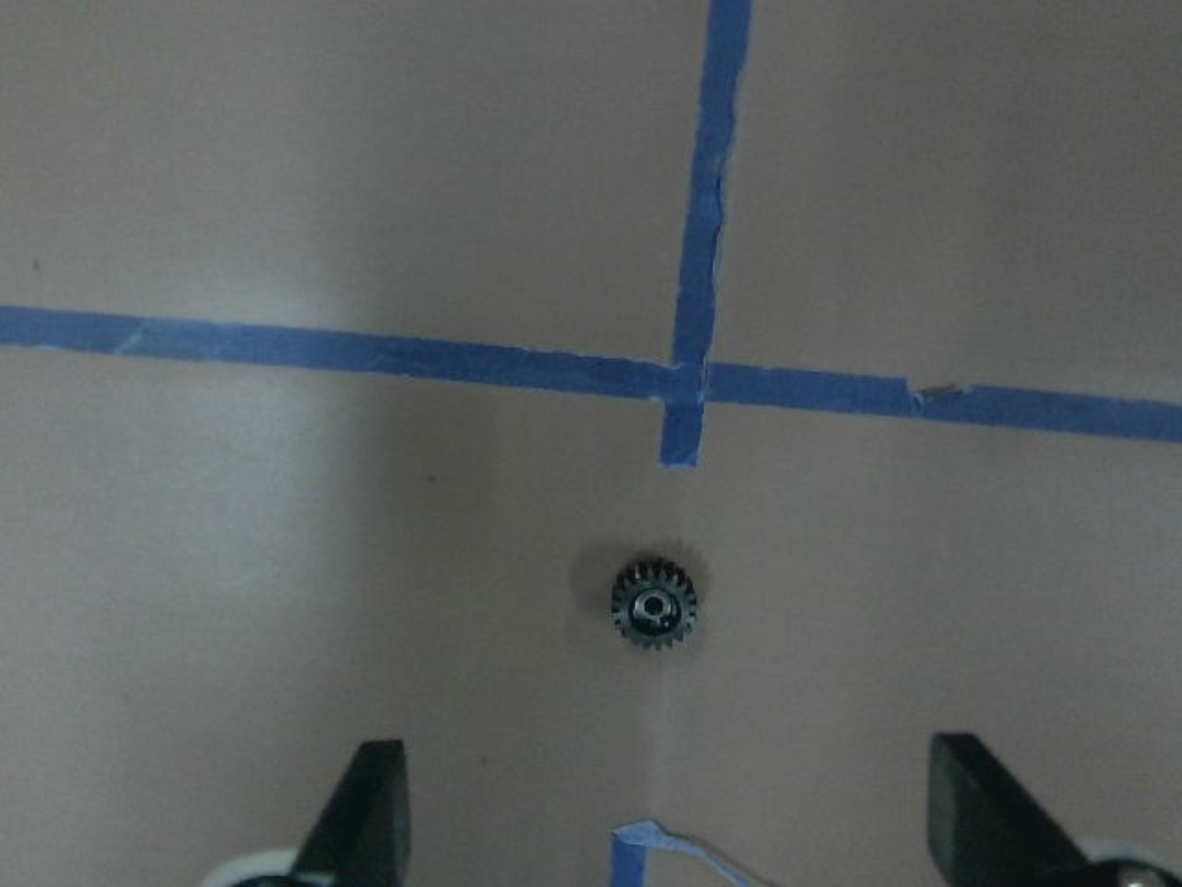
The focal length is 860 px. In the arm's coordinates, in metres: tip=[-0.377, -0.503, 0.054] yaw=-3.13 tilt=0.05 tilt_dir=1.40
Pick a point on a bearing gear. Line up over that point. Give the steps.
Bearing gear: at (654, 601)
Spot straight below the gripper: (647, 631)
Offset right in the picture ≈ 0.002 m
Offset up in the picture ≈ 0.007 m
Picture right, in the arm's axes = (cos(yaw), sin(yaw)) = (cos(-3.13), sin(-3.13)) = (-1.000, -0.012)
Picture up, in the arm's axes = (-sin(yaw), cos(yaw)) = (0.012, -1.000)
Move = offset right × picture right + offset up × picture up = 0.002 × (-1.000, -0.012) + 0.007 × (0.012, -1.000) = (-0.002, -0.007) m
Target = tip + move = (-0.377, -0.503) + (-0.002, -0.007) = (-0.379, -0.510) m
Length of the move = √((-0.002)² + (-0.007)²) = 0.007 m
Lined up before moving (within 0.02 m)? 0.007 < 0.02, so yes
